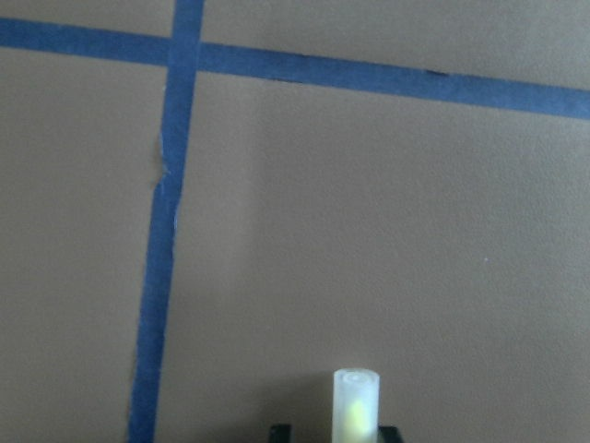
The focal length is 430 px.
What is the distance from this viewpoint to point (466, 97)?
153 mm

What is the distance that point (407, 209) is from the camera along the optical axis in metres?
0.15

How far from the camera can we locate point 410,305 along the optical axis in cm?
15.5

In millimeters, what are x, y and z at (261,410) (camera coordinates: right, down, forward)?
(-13, 70, 156)

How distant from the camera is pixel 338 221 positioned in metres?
0.15

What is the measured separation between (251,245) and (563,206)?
11.4 centimetres

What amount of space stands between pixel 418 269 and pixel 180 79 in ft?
0.36

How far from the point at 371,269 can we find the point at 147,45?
0.11 m

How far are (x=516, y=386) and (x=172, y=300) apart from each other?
5.12 inches

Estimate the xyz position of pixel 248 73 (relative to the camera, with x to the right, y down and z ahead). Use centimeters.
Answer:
(-1.7, -5.2, 15.1)

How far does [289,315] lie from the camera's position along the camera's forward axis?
0.15 m

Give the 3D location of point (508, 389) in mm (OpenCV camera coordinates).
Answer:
(78, 63, 157)

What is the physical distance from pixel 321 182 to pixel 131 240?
0.07 meters

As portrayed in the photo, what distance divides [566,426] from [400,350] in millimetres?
69

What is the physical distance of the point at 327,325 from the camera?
155 millimetres

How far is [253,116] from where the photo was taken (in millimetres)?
152

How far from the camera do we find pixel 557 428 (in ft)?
0.52

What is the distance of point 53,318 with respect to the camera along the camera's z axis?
154mm
